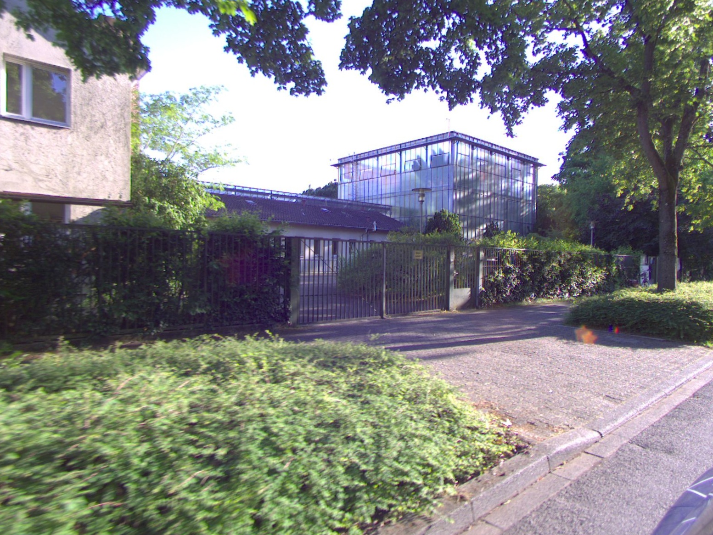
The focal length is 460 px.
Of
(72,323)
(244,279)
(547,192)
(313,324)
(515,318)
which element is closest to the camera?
(72,323)

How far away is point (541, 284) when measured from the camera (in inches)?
611

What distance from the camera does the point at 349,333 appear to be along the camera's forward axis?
8.13m

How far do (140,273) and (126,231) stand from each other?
68 centimetres

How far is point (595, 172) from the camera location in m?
40.3

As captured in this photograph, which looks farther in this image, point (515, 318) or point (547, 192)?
point (547, 192)

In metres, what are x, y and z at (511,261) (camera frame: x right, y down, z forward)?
(4.76, -0.18, 14.24)

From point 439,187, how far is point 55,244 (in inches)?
1433

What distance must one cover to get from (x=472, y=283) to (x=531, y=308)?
1734mm

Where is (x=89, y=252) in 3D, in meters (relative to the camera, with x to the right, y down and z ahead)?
(-3.84, -0.21, 6.39)

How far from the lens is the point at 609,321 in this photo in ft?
32.4

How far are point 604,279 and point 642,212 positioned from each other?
11.7 m

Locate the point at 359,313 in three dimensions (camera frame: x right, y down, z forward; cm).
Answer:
(5, 105, 1073)

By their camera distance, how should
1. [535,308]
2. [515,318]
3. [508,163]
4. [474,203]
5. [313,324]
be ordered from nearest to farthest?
[313,324] → [515,318] → [535,308] → [474,203] → [508,163]

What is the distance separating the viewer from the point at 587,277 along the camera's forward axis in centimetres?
1788

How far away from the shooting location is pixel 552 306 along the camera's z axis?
45.8 ft

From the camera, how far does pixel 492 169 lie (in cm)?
4266

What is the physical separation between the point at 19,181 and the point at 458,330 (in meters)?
10.1

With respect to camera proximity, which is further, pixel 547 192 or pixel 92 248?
pixel 547 192

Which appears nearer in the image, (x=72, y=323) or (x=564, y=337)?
(x=72, y=323)

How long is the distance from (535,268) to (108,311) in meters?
12.7

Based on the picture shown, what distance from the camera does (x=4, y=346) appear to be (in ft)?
17.9

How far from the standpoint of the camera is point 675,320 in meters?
8.89
